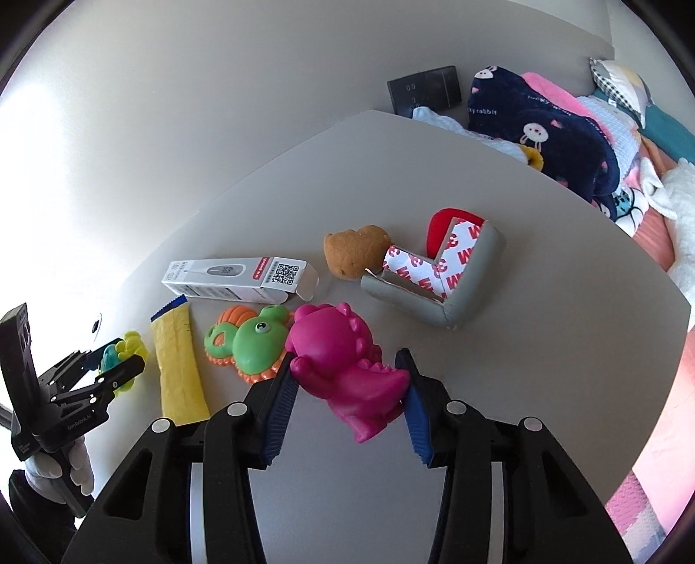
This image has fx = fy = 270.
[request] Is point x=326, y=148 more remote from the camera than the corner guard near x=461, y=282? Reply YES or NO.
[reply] YES
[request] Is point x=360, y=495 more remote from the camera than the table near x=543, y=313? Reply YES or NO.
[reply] NO
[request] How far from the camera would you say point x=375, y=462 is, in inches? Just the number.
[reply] 4.6
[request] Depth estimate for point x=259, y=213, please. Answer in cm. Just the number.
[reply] 27.0
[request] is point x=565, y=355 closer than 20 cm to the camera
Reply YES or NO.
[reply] YES
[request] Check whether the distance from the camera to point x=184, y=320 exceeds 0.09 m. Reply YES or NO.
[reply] YES
